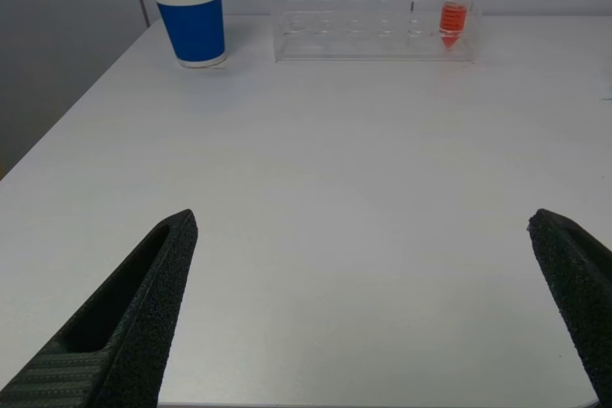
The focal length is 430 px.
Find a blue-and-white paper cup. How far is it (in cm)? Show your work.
Location: (202, 37)
Opposite edges: (168, 34), (222, 30)
Apparent span = √((222 - 168)² + (34 - 30)²) = 54 px
Real span ≈ 6.1 cm
Depth = focal length · real span / apparent span = 430 · 6.1 / 54 = 48.6 cm
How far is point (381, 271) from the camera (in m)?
0.274
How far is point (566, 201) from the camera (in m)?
0.323
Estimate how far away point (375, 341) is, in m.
0.236
